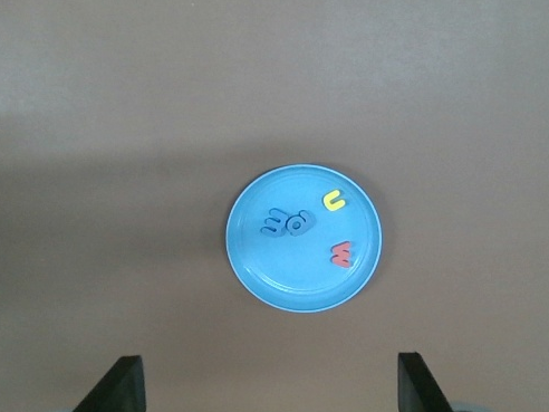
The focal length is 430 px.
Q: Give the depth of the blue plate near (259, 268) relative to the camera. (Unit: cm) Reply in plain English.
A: I'd say 58.4 cm.
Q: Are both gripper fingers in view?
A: Yes, along the bottom edge.
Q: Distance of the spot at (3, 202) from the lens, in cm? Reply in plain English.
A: Approximately 60.2 cm.
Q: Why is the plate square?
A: It isn't; the plate is round.
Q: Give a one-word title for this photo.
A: Letters
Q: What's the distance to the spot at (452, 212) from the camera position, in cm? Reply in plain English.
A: It's roughly 54.7 cm from the lens.
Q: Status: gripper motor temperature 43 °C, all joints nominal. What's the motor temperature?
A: The gripper motor is at 43 °C.
